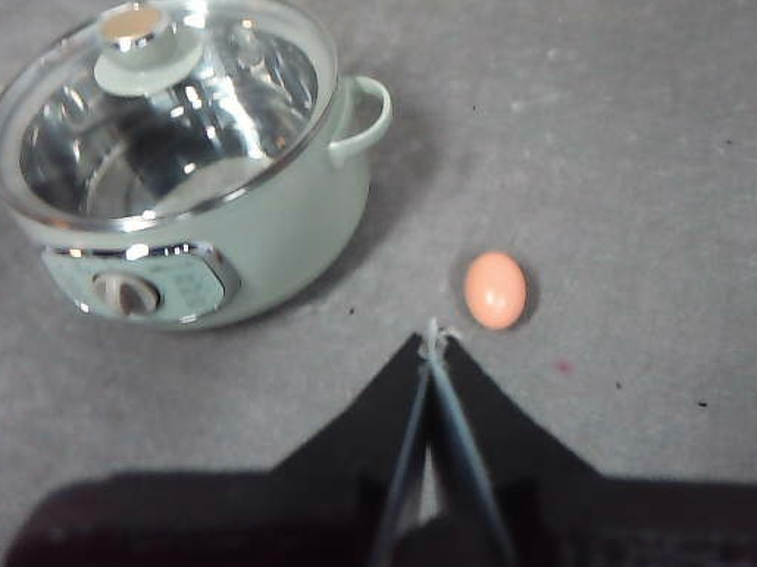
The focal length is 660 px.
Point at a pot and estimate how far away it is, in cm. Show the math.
Position in the image: (272, 229)
Edges: (41, 257), (337, 57)
Apparent size = √((337 − 41)² + (257 − 57)²) = 357 px
Real size ≈ 22.5 cm
Distance = focal length × real size ÷ apparent size = 660 × 22.5 ÷ 357 = 41.6 cm
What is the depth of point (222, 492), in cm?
5.5
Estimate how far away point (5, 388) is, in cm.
47.0
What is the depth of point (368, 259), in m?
0.515
